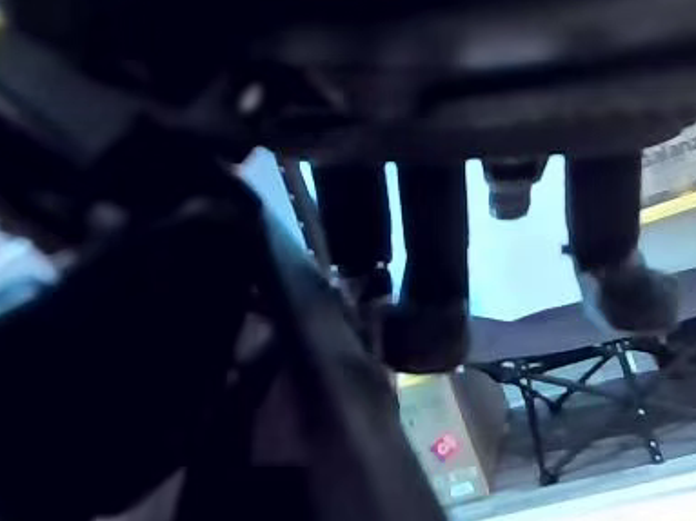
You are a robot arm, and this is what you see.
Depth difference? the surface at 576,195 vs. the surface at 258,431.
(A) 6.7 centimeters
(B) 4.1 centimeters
B
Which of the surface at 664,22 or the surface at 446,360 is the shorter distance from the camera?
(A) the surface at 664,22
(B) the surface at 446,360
A
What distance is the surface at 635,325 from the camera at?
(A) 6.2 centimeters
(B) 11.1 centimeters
B
